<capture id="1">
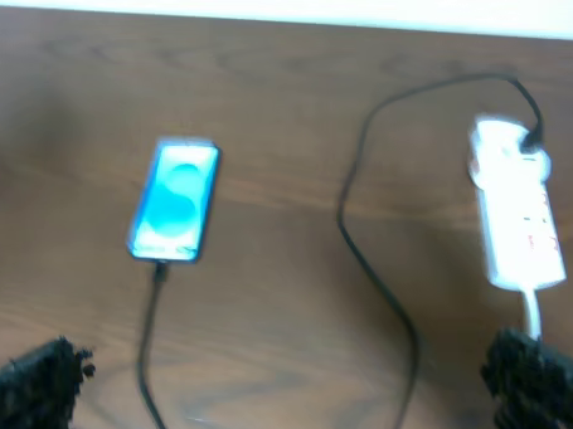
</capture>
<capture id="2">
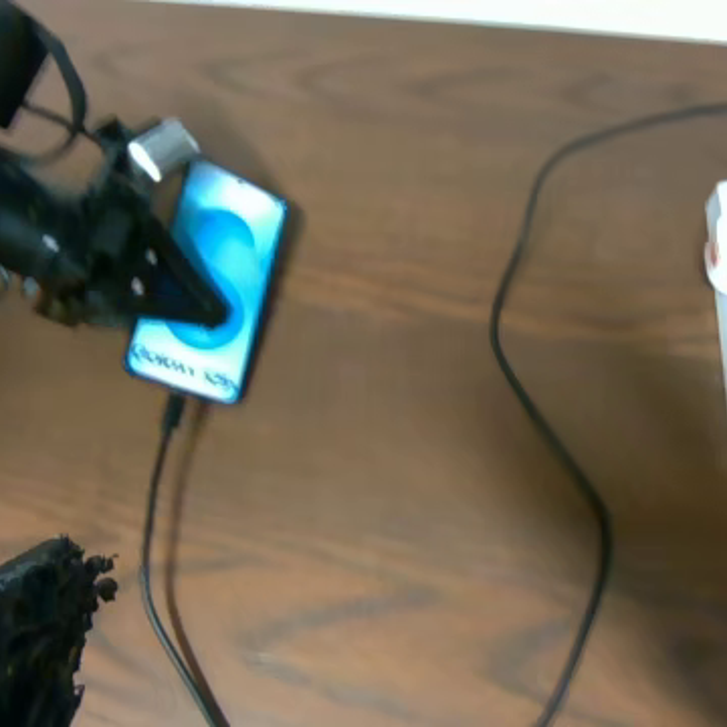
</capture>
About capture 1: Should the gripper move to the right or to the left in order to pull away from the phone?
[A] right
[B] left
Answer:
A
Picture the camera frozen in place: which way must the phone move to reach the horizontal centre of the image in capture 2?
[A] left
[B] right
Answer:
B
